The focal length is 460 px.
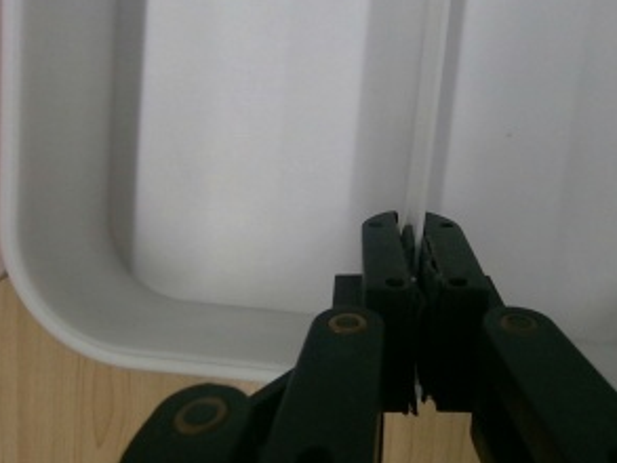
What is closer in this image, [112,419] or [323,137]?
[323,137]

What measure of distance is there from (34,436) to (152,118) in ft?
0.675

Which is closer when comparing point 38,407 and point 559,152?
point 559,152

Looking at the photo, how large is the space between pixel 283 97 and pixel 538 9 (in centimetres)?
10.1

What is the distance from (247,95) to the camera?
175 millimetres

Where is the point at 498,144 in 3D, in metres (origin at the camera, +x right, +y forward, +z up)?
(0.072, 0.167, 0.033)

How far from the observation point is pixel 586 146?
164 millimetres

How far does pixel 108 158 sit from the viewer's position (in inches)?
6.91

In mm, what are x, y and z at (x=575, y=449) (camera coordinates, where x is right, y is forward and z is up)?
(29, 47, -24)

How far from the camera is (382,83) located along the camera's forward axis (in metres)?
0.168

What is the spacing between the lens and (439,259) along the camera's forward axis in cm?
8.7

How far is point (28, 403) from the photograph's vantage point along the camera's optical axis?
0.271 metres

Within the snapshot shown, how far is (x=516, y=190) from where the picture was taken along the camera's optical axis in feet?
0.553

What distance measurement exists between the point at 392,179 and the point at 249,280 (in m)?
0.068

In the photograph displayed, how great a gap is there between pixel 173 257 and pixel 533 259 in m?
0.140

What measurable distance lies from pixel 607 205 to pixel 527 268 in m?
0.040

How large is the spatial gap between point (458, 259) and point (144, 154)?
134 mm

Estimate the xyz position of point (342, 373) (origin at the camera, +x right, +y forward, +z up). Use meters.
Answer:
(0.005, 0.063, -0.019)

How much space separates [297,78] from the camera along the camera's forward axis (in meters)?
0.172

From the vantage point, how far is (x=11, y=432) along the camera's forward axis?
0.904 feet
